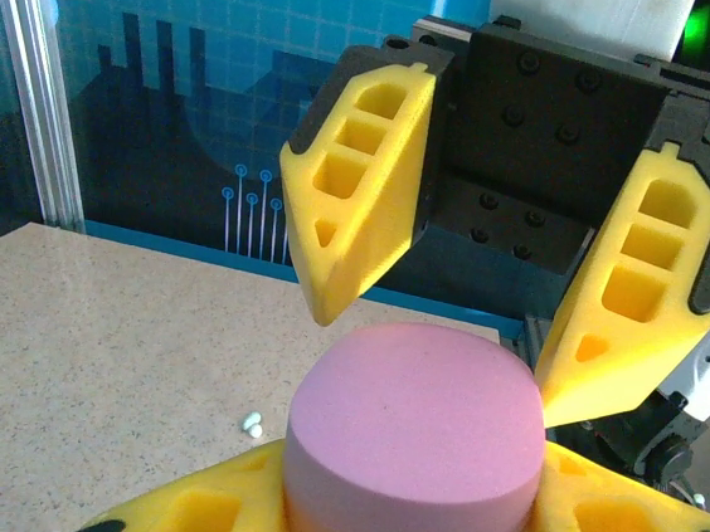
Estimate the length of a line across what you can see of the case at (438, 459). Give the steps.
Physical span ≈ 3.5 cm
Endpoints: (283, 459), (543, 459)
Span in pixels = 543 − 283 = 260 px
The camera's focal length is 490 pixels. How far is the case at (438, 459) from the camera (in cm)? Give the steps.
Depth = focal length × physical span / span in pixels = 490 × 3.5 / 260 = 6.6 cm
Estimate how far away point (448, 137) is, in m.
0.152
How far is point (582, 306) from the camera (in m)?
0.094
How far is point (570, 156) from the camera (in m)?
0.139
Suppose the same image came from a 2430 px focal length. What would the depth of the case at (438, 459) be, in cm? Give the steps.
Depth = focal length × physical span / span in pixels = 2430 × 3.5 / 260 = 32.7 cm
